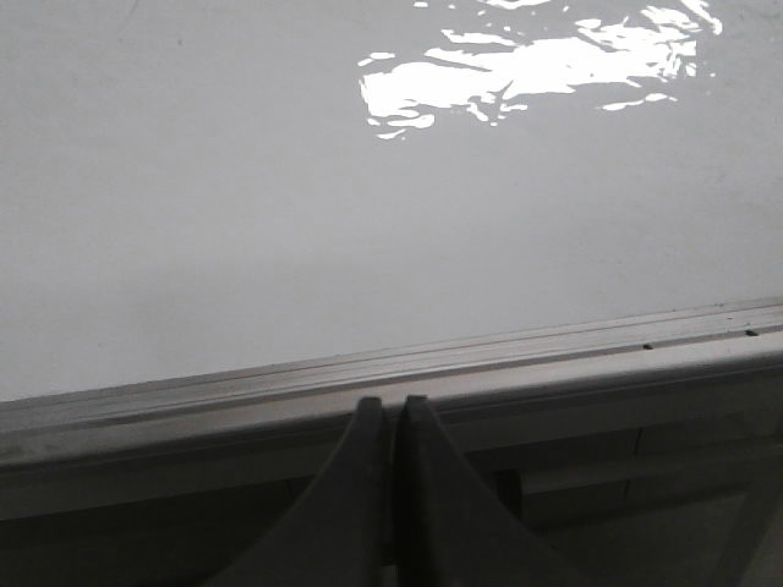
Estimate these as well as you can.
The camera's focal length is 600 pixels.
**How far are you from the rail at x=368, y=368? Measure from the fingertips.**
65 mm.

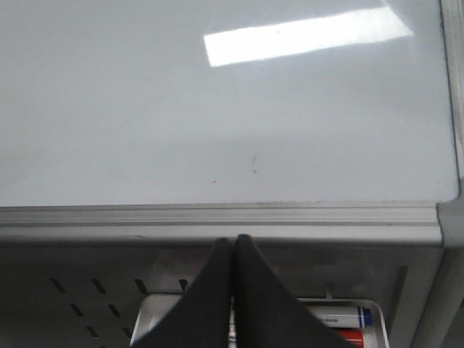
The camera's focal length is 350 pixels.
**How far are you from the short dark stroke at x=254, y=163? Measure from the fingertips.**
91 mm.

